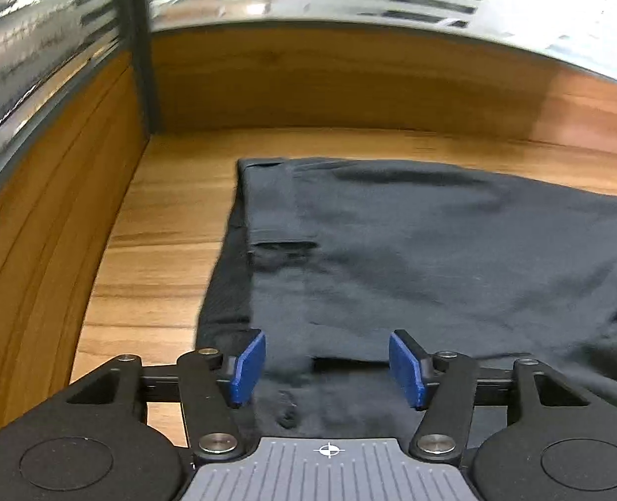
I'd like the distance from the camera to the wooden ledge at (333, 80).
Options: 392 mm | 226 mm | 130 mm
392 mm
Measure how far the dark vertical post at (134, 10) and the wooden ledge at (333, 80) are from each other.
Options: 239 mm | 161 mm
239 mm
Which has the lower depth value, the spot at (147, 382) or the dark vertical post at (134, 10)?
Options: the dark vertical post at (134, 10) | the spot at (147, 382)
the spot at (147, 382)
What's the 3D distance the spot at (221, 404) to the spot at (147, 382)?
Options: 27 mm | 46 mm | 16 mm | 9 mm
27 mm
the spot at (361, 32) or the spot at (615, 155) nearer to camera
Options: the spot at (615, 155) | the spot at (361, 32)
the spot at (361, 32)
Along the viewing direction, how far away is the spot at (104, 493)?
Options: 31 mm | 44 mm
44 mm
is the spot at (221, 404) further away than 200 mm from cam
Options: No | Yes
No
